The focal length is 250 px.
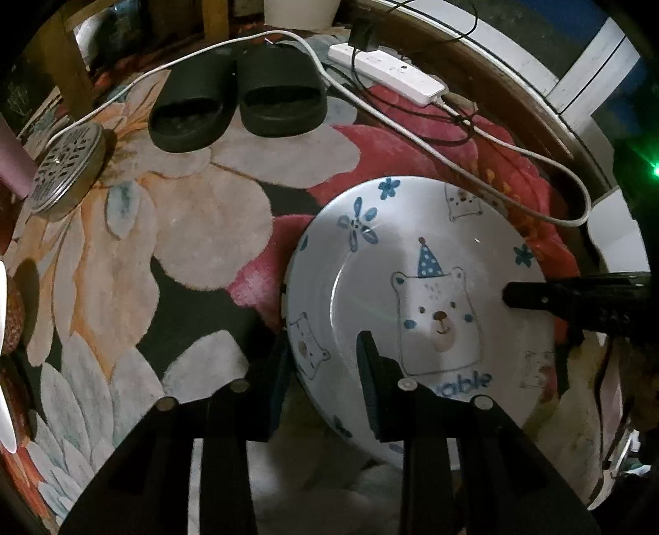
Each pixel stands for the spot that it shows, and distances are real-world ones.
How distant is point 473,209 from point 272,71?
0.24 metres

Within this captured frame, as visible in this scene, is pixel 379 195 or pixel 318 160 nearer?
pixel 379 195

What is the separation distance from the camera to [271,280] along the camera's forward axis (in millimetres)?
184

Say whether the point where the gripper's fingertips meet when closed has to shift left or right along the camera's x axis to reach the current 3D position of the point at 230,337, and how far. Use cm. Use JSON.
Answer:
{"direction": "left", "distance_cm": 6.9}

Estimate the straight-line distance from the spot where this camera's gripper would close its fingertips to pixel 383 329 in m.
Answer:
0.03

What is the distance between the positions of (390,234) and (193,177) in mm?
181

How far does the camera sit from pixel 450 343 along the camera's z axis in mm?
145

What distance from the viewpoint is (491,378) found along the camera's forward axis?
0.445 ft

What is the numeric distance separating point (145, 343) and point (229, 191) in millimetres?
145

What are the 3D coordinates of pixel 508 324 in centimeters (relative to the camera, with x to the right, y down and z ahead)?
(12.9, 3.6, 14.6)

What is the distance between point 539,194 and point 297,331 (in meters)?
0.43

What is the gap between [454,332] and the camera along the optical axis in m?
0.15

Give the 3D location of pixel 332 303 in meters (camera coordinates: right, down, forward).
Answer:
(0.002, 0.016, 0.142)

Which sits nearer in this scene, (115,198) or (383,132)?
(115,198)

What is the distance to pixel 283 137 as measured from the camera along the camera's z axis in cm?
22.9

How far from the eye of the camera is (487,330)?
0.15m

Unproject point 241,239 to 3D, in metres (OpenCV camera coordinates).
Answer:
(-0.068, -0.028, 0.190)

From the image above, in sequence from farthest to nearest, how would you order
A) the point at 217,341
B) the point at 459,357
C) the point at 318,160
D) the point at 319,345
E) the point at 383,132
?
the point at 383,132
the point at 318,160
the point at 217,341
the point at 459,357
the point at 319,345

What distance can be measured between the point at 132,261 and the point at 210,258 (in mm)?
75

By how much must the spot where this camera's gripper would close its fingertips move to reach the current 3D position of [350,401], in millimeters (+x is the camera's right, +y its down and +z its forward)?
(11, 28, -17)

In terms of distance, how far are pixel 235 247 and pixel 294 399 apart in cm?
12.1

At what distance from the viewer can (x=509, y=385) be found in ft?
0.42

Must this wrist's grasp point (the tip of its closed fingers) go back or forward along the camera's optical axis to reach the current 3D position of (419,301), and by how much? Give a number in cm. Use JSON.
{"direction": "forward", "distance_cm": 2.2}

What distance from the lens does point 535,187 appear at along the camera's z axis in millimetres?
297

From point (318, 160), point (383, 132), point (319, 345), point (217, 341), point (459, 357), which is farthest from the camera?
point (383, 132)

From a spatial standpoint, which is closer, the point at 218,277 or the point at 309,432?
the point at 309,432

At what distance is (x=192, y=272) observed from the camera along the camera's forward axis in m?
0.18
